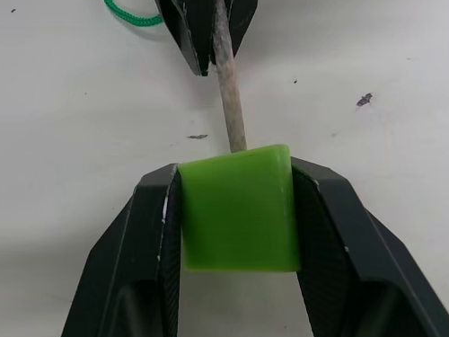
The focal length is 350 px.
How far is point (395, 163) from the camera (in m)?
0.112
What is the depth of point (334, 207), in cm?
6.8
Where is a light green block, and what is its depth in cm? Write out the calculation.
Location: (240, 208)
Edge pixels: (232, 154), (242, 271)
Apparent size = sqrt((242 - 232)^2 + (271 - 154)^2) = 117 px
Physical size ≈ 2.8 cm
Depth = focal length * physical size / apparent size = 350 * 2.8 / 117 = 8.4 cm
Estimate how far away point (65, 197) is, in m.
0.103
